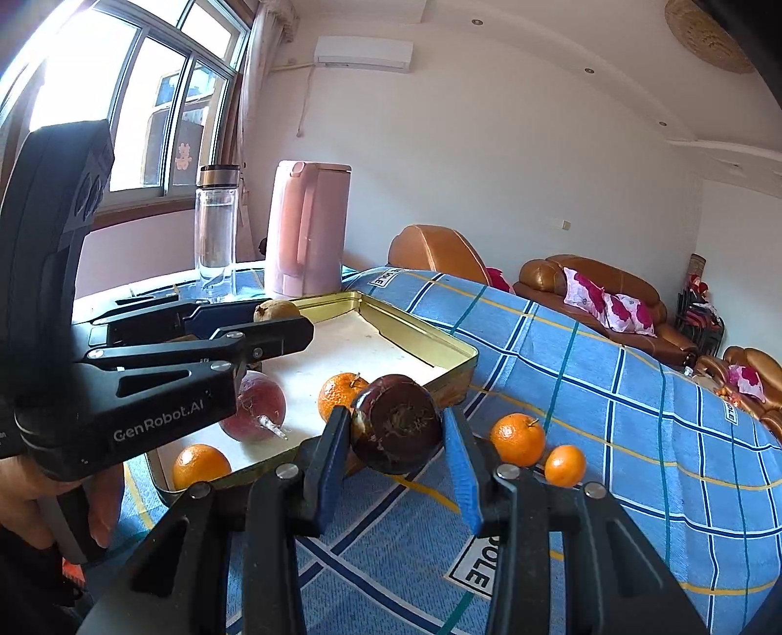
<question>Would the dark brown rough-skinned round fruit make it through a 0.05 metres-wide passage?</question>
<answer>Yep</answer>
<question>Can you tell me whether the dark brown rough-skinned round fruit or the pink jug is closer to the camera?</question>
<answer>The dark brown rough-skinned round fruit</answer>
